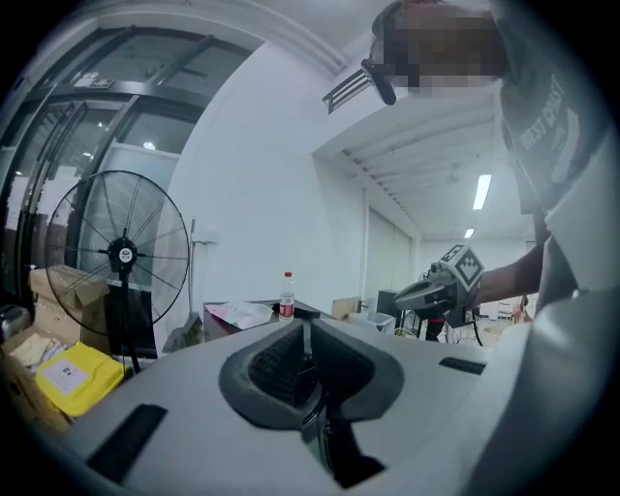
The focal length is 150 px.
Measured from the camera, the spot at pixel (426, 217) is 3.187 m away.
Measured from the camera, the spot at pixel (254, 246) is 1.121 m away.
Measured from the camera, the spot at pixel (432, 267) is 0.270 m away.
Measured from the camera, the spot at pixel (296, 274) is 1.367 m away.
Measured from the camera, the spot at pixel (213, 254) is 0.929 m away.
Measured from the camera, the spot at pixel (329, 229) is 1.657 m away.
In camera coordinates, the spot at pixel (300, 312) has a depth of 0.731 m.
